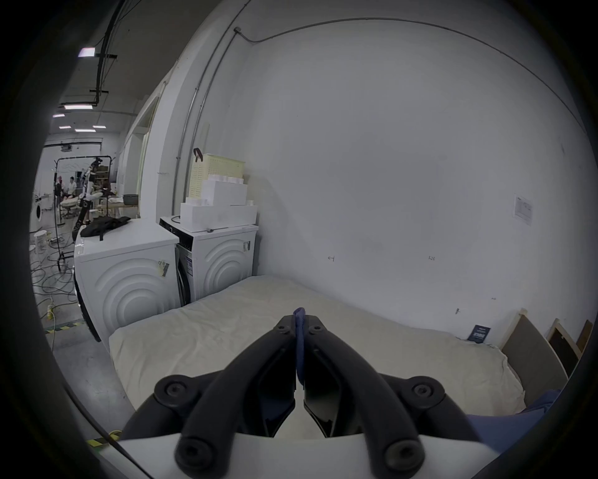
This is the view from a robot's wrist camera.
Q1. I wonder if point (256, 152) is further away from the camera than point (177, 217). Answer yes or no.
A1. Yes.

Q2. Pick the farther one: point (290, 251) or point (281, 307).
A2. point (290, 251)

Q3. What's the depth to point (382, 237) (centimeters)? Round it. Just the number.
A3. 102

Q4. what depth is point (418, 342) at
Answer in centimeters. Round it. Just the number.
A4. 76

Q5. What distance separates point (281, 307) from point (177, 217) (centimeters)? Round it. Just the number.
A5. 104

